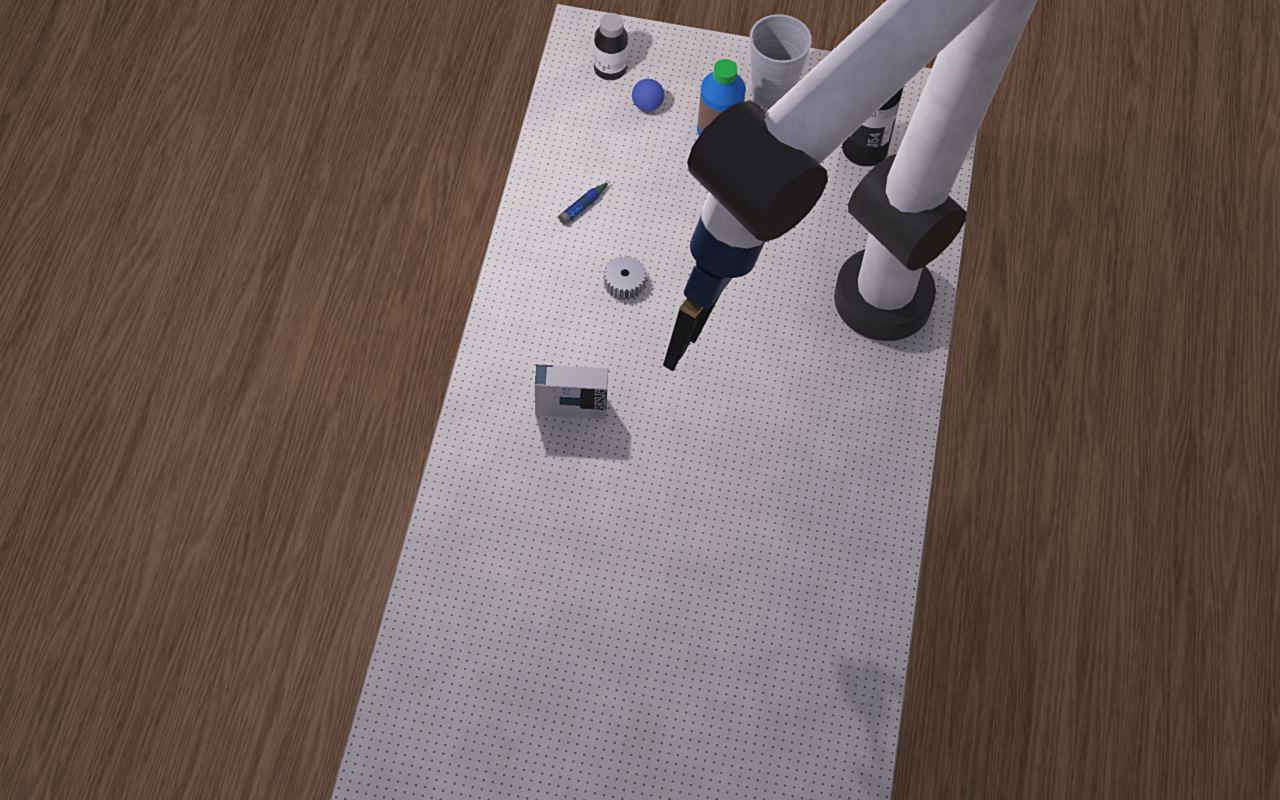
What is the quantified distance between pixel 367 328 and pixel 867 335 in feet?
3.329

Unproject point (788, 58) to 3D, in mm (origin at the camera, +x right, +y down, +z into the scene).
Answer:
(194, -446, 2449)

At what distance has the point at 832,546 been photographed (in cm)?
214.8

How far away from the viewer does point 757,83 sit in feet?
7.955

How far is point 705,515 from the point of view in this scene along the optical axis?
216.2cm

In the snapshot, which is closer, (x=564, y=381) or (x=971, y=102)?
(x=971, y=102)

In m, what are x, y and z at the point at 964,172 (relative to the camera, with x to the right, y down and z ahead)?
(0.419, -0.294, 2.420)

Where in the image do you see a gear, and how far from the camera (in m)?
(624, 277), 2.296 m

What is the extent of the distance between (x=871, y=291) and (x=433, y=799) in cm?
79.0

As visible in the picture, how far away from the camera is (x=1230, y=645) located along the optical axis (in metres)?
2.780

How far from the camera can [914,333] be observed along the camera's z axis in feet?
7.513

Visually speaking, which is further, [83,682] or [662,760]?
[83,682]

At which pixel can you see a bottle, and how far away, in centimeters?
[610,48], 242.0 centimeters

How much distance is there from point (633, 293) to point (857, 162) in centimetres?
35.8

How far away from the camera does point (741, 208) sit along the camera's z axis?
69.59 inches

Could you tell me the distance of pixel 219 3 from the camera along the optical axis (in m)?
3.326

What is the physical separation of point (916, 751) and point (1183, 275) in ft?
3.182

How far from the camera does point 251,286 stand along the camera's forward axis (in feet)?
9.952

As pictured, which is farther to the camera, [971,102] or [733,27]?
[733,27]
